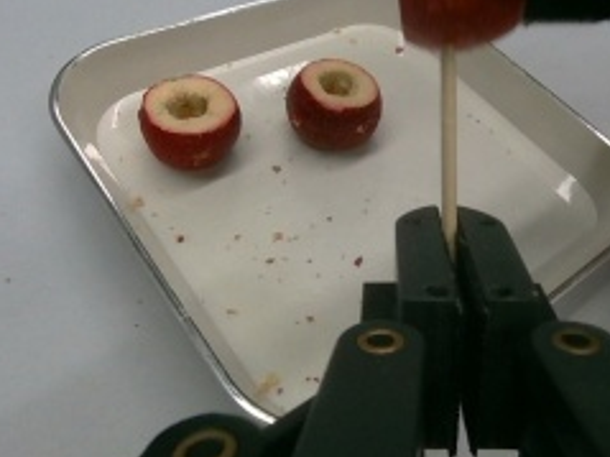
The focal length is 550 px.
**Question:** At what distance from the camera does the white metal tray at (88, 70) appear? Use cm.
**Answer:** About 18.4cm.

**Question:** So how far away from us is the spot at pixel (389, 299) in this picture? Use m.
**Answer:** That's 0.085m.

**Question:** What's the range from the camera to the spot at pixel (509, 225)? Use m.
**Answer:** 0.175m.

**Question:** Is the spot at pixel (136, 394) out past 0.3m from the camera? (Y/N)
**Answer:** N.

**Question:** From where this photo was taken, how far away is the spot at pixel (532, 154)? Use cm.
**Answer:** About 19.6cm.

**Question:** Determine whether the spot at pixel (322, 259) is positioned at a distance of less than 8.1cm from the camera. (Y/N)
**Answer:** N.

